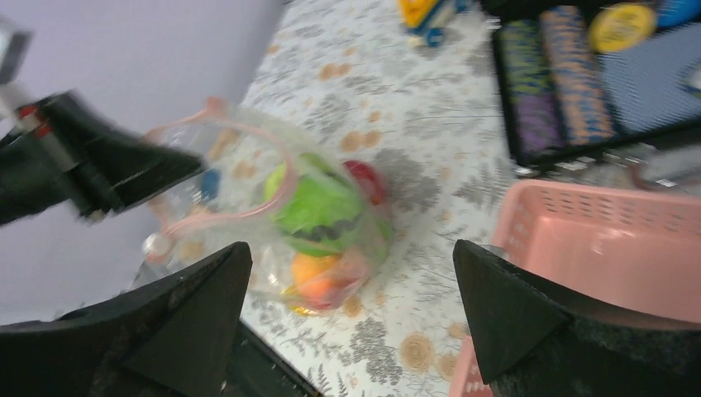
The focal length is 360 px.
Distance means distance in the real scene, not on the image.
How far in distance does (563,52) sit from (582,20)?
0.160 ft

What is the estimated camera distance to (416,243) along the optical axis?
0.450 m

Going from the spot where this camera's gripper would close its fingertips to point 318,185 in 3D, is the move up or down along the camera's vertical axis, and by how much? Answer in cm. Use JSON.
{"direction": "up", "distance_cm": 3.3}

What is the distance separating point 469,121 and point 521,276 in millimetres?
400

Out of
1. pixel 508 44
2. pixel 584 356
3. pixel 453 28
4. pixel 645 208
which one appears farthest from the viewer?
pixel 453 28

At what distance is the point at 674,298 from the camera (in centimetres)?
29.3

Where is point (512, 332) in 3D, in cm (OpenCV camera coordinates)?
(4.2, 3.4, 9.3)

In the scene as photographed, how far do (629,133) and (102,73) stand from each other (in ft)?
2.799

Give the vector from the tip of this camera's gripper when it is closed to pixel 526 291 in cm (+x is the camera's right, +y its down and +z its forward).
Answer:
(4.3, 0.3, -6.2)

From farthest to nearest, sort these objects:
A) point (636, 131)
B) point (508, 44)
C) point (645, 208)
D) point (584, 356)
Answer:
point (508, 44) > point (636, 131) > point (645, 208) > point (584, 356)

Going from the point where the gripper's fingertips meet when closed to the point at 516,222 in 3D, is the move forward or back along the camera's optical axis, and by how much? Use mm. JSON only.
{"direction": "forward", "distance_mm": 171}

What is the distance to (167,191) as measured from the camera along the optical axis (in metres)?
0.343

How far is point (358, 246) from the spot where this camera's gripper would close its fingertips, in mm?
214

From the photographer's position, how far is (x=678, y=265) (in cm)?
29.8

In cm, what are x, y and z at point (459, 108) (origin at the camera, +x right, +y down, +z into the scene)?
(14.1, -12.6, 47.8)

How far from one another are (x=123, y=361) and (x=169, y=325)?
16mm

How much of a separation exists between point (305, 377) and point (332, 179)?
302 millimetres

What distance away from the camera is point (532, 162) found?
1.193 ft

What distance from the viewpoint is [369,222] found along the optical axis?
366mm

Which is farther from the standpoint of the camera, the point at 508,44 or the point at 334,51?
the point at 334,51

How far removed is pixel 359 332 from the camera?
17.91 inches

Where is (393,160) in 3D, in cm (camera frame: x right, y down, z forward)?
(5.7, -6.0, 51.2)

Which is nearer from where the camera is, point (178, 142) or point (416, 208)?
point (178, 142)

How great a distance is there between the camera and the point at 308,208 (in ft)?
1.029

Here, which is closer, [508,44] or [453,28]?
[508,44]

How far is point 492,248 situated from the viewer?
31.2 cm

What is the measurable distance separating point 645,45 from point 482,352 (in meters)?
0.392
